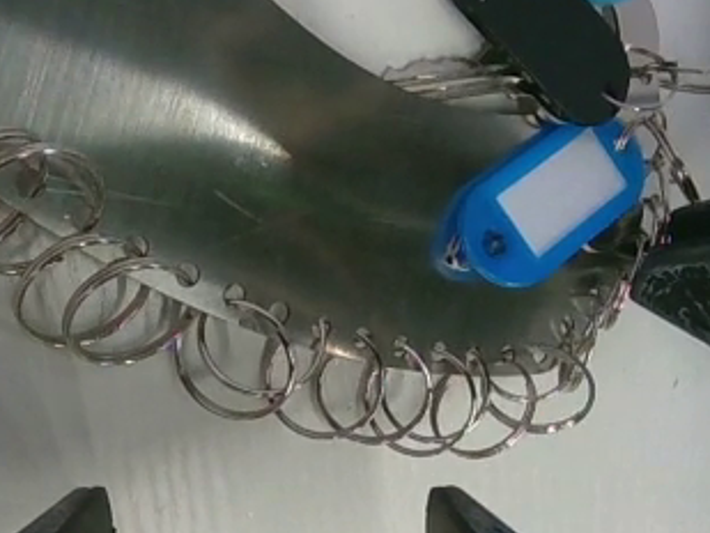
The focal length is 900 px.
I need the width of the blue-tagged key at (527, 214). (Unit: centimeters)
2.3 centimeters
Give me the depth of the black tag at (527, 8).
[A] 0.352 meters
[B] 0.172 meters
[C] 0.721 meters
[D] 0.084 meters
B
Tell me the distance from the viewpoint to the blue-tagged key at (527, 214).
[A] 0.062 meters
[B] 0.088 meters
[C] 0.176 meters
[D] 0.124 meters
C
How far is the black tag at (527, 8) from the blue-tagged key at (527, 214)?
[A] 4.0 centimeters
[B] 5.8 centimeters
A
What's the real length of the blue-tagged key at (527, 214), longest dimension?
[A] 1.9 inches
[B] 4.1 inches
A
